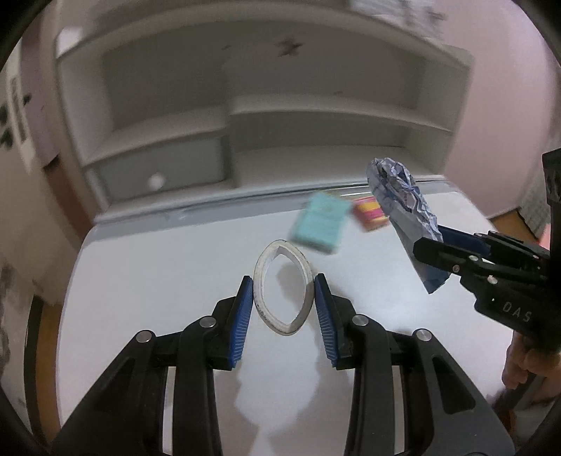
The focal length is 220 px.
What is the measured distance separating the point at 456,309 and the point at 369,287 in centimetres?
15.1

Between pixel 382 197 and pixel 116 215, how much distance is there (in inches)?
16.51

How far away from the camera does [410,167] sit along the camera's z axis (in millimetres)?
454

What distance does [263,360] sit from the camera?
0.190 metres

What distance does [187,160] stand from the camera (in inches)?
12.05

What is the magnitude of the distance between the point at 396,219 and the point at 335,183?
256 millimetres

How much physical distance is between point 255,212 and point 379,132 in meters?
0.405

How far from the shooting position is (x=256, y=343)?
0.203m

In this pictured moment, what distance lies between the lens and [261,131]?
0.427m

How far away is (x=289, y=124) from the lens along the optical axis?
16.87 inches

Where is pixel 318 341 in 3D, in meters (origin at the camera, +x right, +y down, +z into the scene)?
(0.041, 0.116, 0.204)

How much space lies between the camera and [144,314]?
0.214 metres

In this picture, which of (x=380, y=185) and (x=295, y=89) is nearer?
(x=380, y=185)

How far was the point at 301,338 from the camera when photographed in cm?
20.7

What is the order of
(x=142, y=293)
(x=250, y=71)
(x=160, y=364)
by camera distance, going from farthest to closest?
(x=250, y=71) → (x=142, y=293) → (x=160, y=364)

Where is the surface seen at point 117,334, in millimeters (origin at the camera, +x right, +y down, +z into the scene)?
(-205, 129, 189)

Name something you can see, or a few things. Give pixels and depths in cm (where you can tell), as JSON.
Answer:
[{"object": "teal booklet", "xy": [321, 224], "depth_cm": 30.7}, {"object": "drawer", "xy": [157, 175], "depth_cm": 30.9}, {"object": "white desk", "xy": [157, 280], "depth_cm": 24.8}, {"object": "wooden floor", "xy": [43, 336]}, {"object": "squashed white tape ring", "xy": [283, 289]}, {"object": "small red-and-yellow box", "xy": [370, 212], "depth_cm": 31.7}]

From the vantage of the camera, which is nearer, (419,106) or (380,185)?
(380,185)
